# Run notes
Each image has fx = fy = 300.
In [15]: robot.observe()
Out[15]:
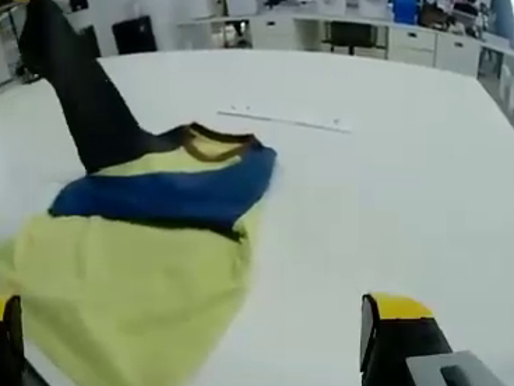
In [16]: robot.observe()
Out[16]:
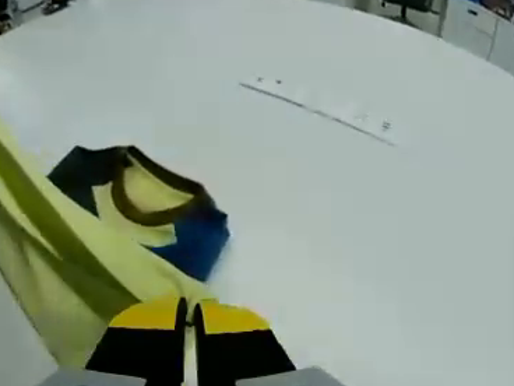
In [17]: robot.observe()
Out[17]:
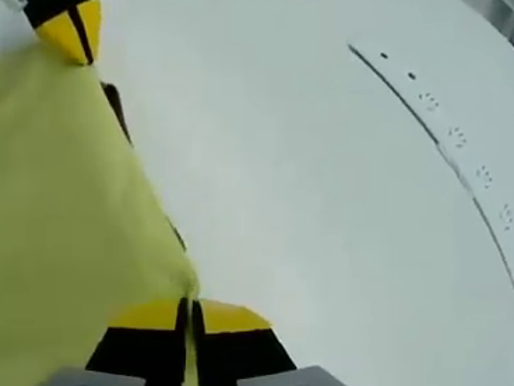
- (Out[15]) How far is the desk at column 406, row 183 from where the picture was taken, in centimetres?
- Roughly 41.2 cm from the viewpoint.
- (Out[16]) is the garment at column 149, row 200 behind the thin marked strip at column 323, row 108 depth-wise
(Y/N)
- N.
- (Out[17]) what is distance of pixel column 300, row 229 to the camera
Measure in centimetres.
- 16.0 cm from the camera.
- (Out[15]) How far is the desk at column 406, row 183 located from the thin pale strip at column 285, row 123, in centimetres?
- About 27.2 cm, straight-line.
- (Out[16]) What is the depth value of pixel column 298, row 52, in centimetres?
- I'd estimate 57.7 cm.
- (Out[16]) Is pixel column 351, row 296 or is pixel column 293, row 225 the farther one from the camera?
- Pixel column 293, row 225 is farther.
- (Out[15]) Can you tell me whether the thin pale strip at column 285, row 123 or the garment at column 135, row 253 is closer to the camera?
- It looks like the garment is nearer.
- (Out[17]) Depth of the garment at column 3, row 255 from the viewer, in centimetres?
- The garment at column 3, row 255 sits about 10.8 cm away.
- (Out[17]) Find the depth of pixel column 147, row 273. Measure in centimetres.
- 12.6 cm from the camera.
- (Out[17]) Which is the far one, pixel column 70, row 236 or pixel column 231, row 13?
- Probably pixel column 231, row 13.
